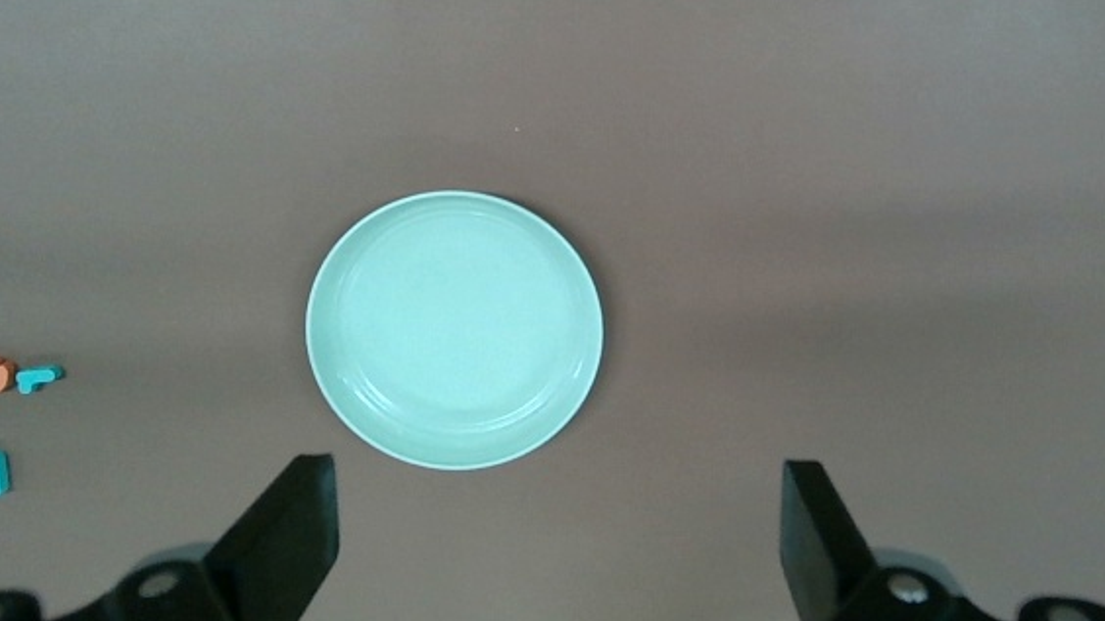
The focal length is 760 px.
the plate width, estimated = 0.199 m
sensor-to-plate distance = 0.533 m
